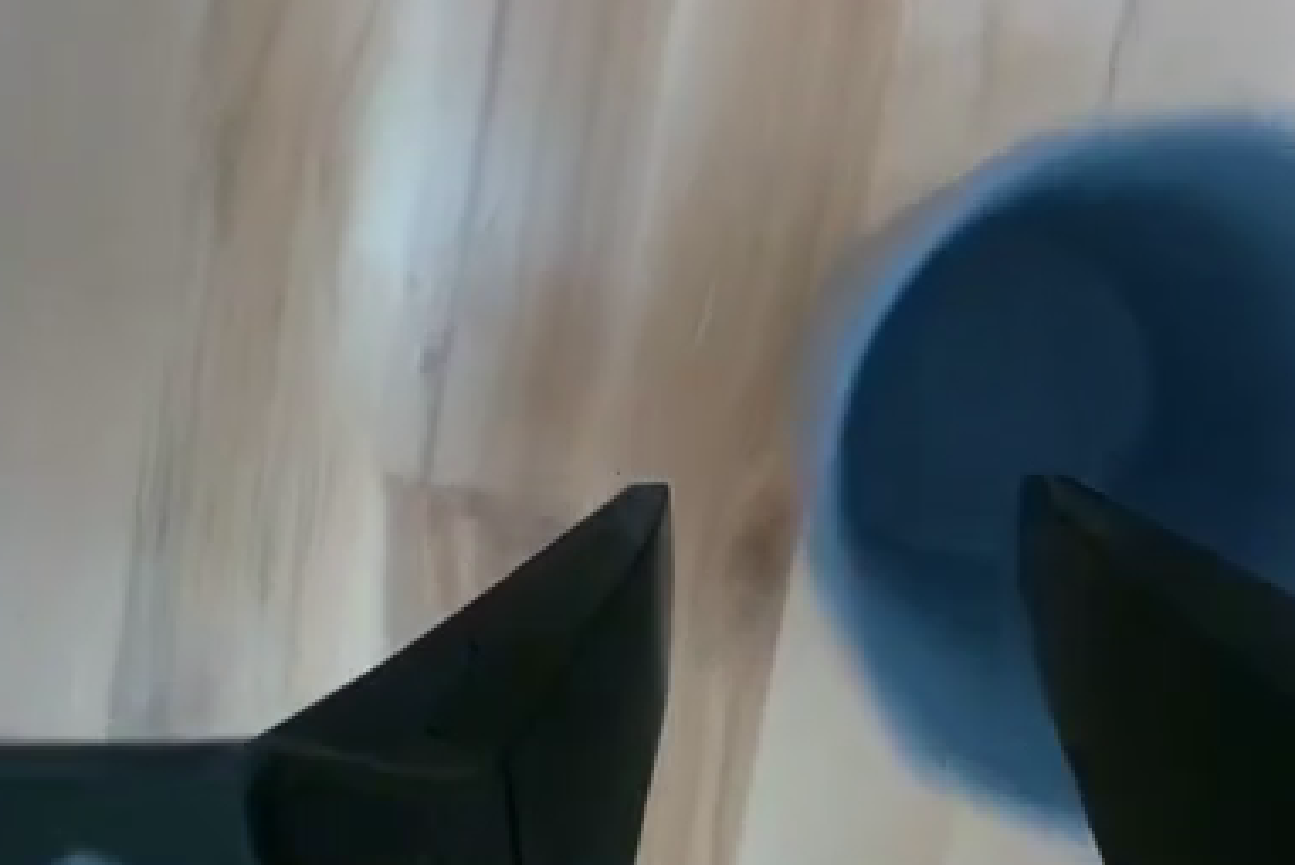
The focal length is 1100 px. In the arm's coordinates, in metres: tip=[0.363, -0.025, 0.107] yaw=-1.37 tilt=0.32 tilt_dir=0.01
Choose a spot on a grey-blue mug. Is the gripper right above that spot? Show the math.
Grey-blue mug: pixel (1171, 320)
Where the gripper would land: (755, 409)
Gap right in the picture: about 0.079 m
Gap up in the picture: about 0.019 m
Picture right, in the arm's axes = (cos(yaw), sin(yaw)) = (cos(-1.37), sin(-1.37)) = (0.199, -0.980)
Picture up, in the arm's axes = (-sin(yaw), cos(yaw)) = (0.980, 0.199)
Move = gap right * picture right + gap up * picture up = 0.079 * (0.199, -0.980) + 0.019 * (0.980, 0.199) = (0.034, -0.074) m
Target = tip + move = (0.363, -0.025) + (0.034, -0.074) = (0.397, -0.099) m
Length of the move = sqrt(0.034^2 + (-0.074)^2) = 0.081 m
Lined up (within 0.02 m)? 0.081 >= 0.02, so no
